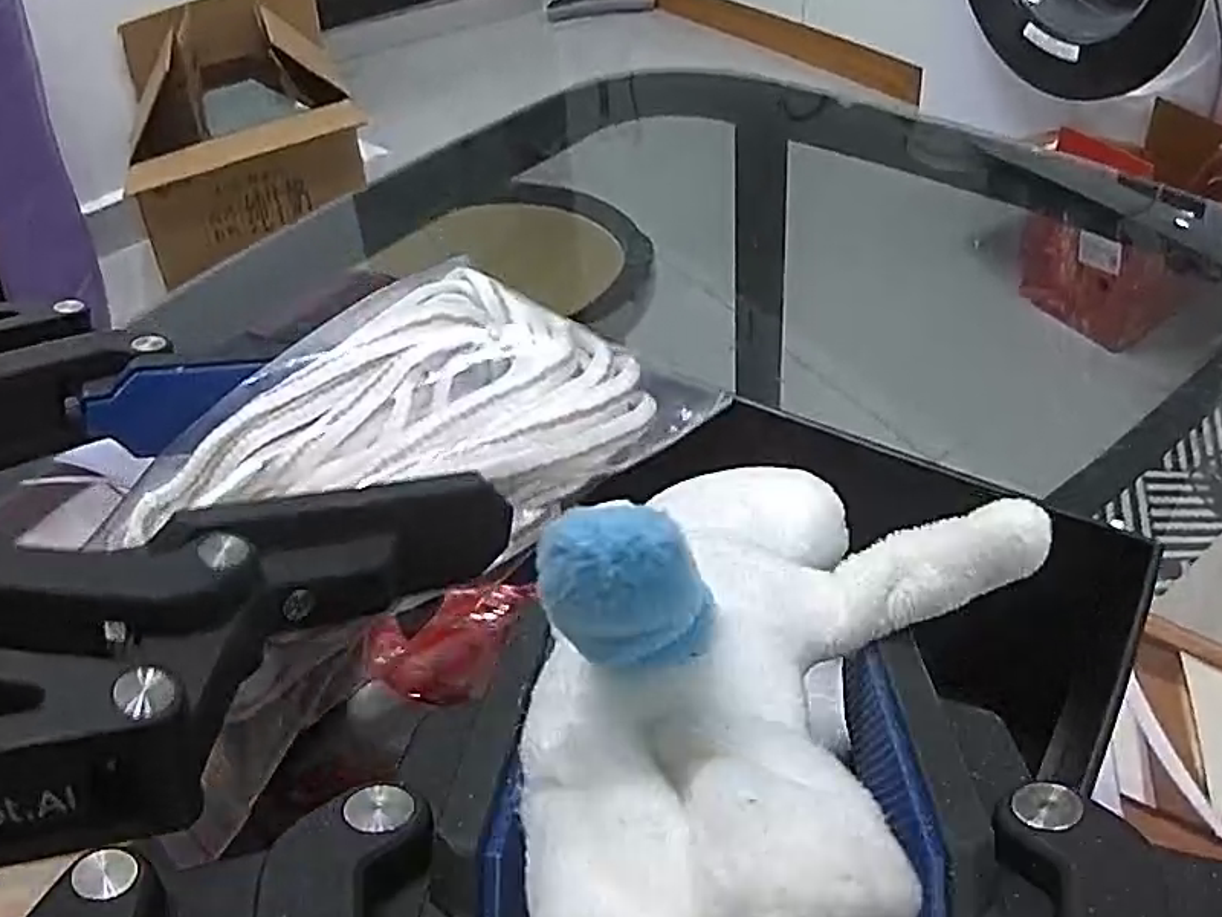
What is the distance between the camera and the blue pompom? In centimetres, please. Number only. 8.6
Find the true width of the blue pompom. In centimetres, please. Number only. 1.6
